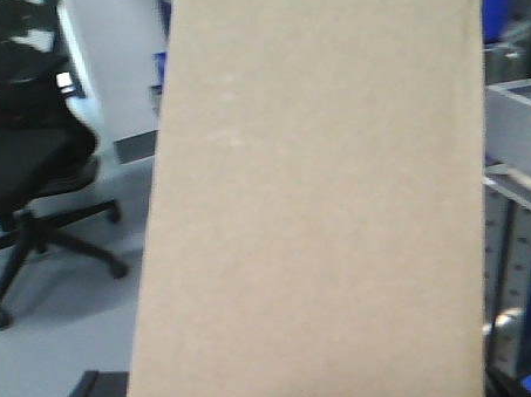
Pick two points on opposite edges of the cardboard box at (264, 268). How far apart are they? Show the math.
True size ≈ 4.6 cm
Edges: (143, 268), (482, 268)
Apparent size = 482 - 143 = 339 px
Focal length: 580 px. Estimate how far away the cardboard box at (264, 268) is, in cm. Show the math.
Distance = focal length × true size / apparent size = 580 × 4.6 / 339 = 7.9 cm
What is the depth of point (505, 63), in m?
0.73
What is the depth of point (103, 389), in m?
0.09
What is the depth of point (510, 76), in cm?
72.2
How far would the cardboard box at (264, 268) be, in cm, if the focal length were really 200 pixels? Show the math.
Distance = focal length × true size / apparent size = 200 × 4.6 / 339 = 2.7 cm
